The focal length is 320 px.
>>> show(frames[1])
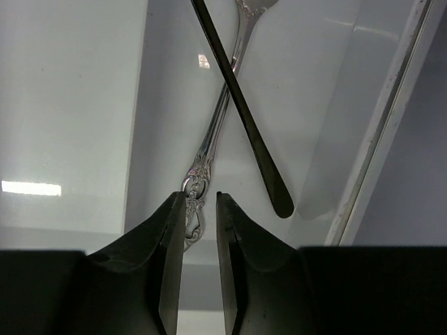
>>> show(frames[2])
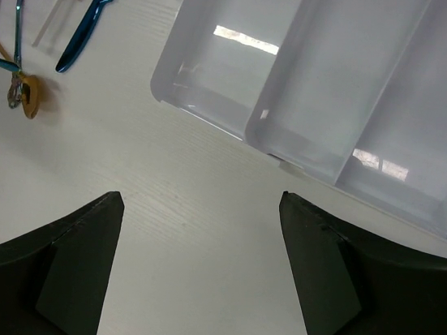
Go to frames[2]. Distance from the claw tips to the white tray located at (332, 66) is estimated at 185 mm.
